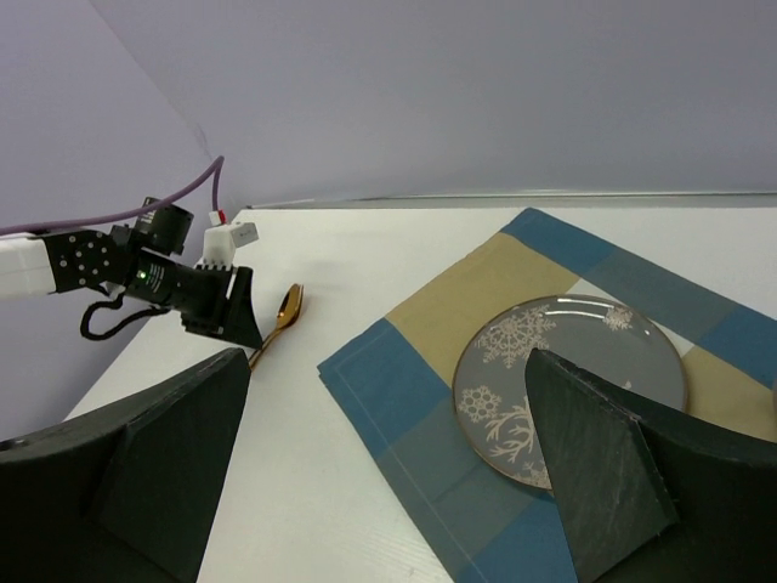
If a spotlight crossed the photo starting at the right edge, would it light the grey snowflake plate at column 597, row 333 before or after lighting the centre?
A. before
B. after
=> A.
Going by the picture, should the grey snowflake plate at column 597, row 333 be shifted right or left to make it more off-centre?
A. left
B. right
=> B.
